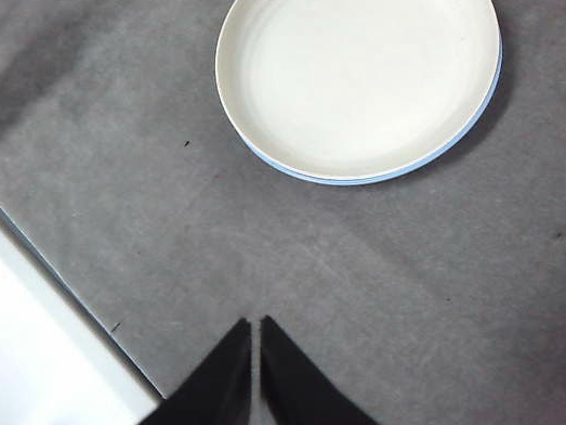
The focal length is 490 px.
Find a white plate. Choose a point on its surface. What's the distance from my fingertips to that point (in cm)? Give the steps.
Where the fingertips would meet: at (257, 333), depth: about 12.3 cm
White plate: at (358, 65), depth: about 37.9 cm
Ahead = object depth - fingertip depth = 37.9 - 12.3 = 25.6 cm
Right of the fingertips: about 8.1 cm
Down from the fingertips: about -14.7 cm
Total distance = sqrt(ahead^2 + right^2 + down^2) = sqrt(25.6^2 + 8.1^2 + (-14.7)^2) = 30.6 cm
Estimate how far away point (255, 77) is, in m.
0.401
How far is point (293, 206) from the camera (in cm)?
36.6
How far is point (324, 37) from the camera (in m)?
0.396
